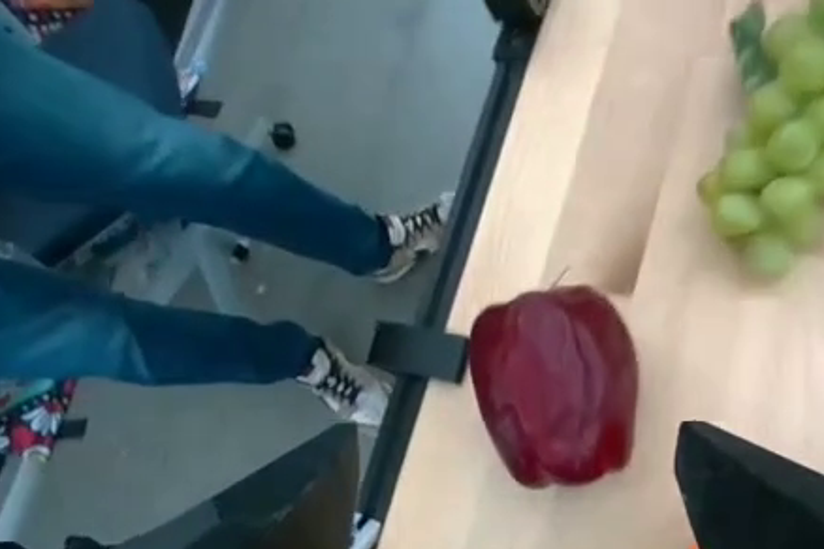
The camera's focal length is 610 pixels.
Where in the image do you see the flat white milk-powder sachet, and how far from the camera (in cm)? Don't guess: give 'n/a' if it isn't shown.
n/a

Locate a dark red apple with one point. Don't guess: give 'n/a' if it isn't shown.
(555,384)

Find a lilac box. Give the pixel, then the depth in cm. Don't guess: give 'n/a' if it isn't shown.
n/a

